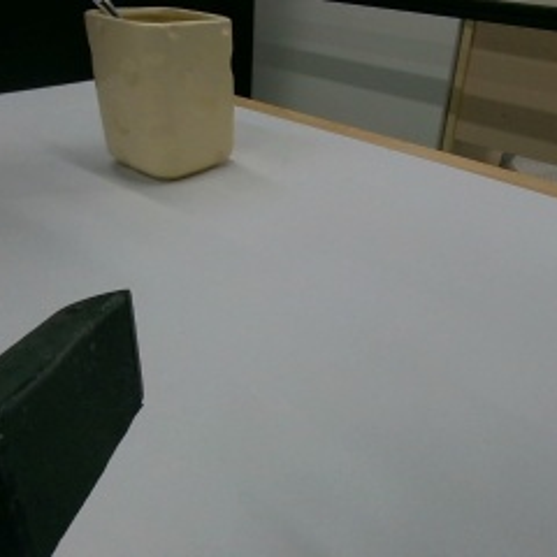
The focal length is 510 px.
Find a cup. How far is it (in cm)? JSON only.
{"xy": [158, 49], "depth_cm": 32.6}
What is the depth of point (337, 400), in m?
0.20
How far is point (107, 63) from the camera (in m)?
0.35
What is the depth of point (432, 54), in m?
1.43
